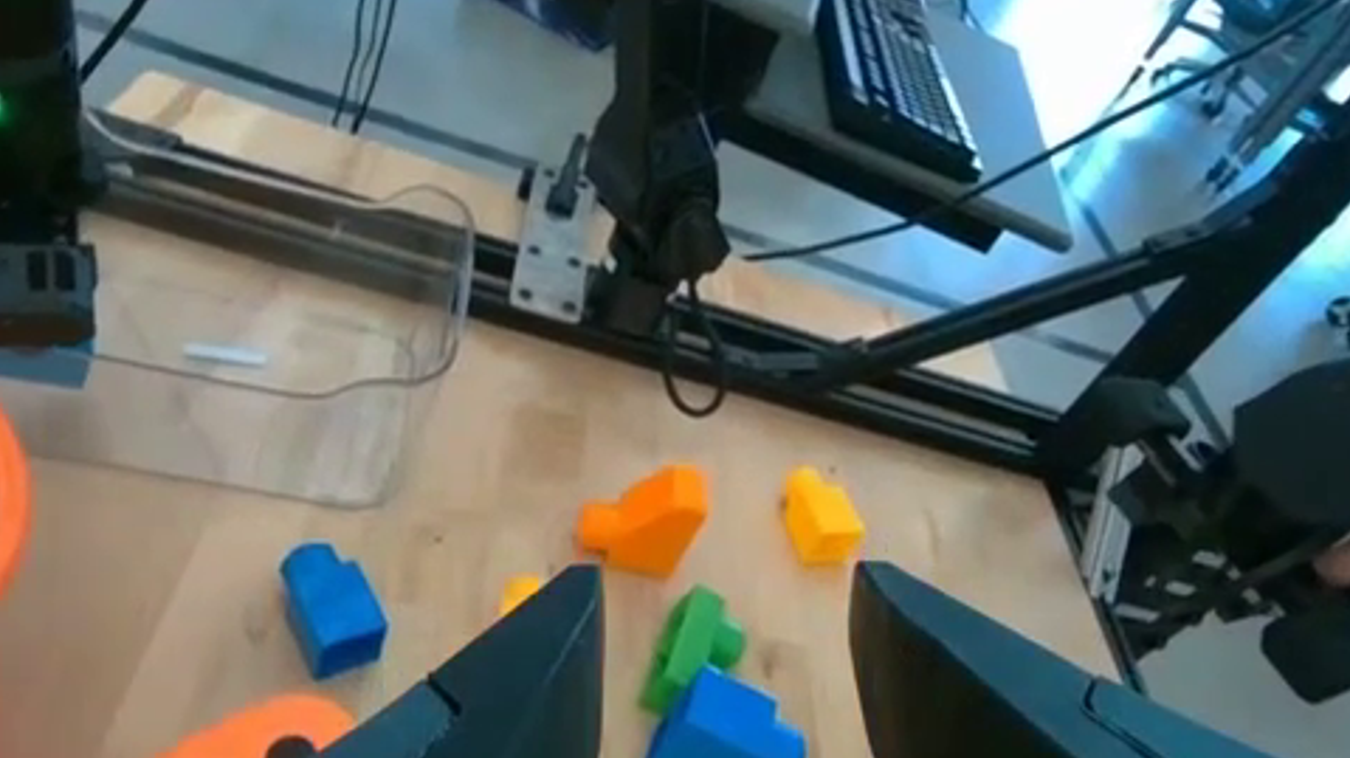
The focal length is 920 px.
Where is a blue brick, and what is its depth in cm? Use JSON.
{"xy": [336, 624], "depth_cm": 39.9}
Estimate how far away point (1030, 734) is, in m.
0.065
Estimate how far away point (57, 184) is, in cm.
35.7
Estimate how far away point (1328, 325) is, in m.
3.604
